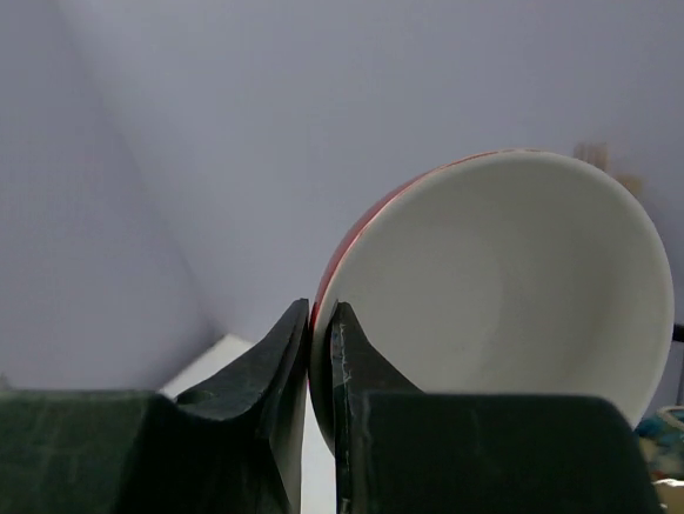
- far object the point at 255,226 vs the point at 114,180: point at 114,180
- the point at 202,167 distance to camera (mm): 734
- the point at 643,305 depth value (mm): 158
- depth offset the point at 424,8 relative to the point at 265,409 (mm): 322
- 3D distance between the point at 202,167 and the point at 574,262 (mm): 659
- the point at 574,262 depth (from camera) (mm): 170
